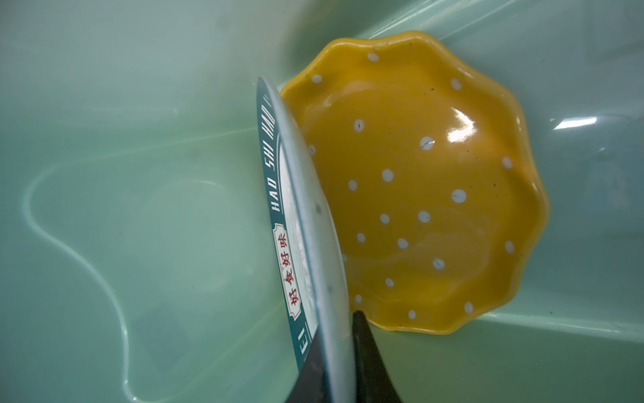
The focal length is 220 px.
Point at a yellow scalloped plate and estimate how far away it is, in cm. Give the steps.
Location: (414, 132)
Edge pixels: (381, 39), (472, 318)
Span in the image = sqrt((472 - 381)^2 + (318 - 39)^2) = 293 px
Actual span ≈ 16.5 cm
Distance = focal length * actual span / span in the image = 220 * 16.5 / 293 = 12.4 cm
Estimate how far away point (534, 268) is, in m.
0.140
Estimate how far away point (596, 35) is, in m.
0.099
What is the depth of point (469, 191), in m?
0.132
